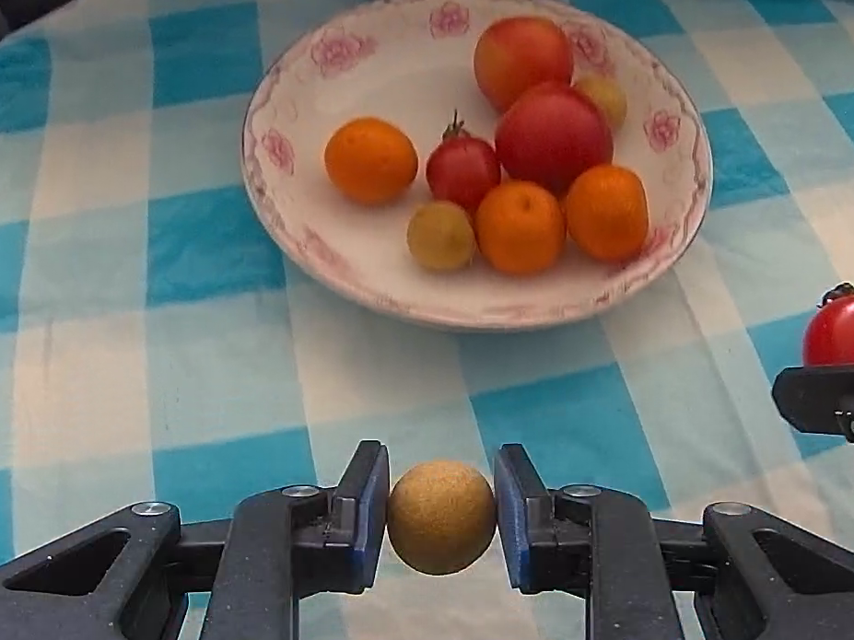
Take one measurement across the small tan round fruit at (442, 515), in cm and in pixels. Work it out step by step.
True size: about 2.6 cm
Endpoints: (442, 459), (442, 576)
Size in pixels = 576 - 459 = 117 px
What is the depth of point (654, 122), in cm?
28.1
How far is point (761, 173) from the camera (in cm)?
29.3
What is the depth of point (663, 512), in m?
0.22
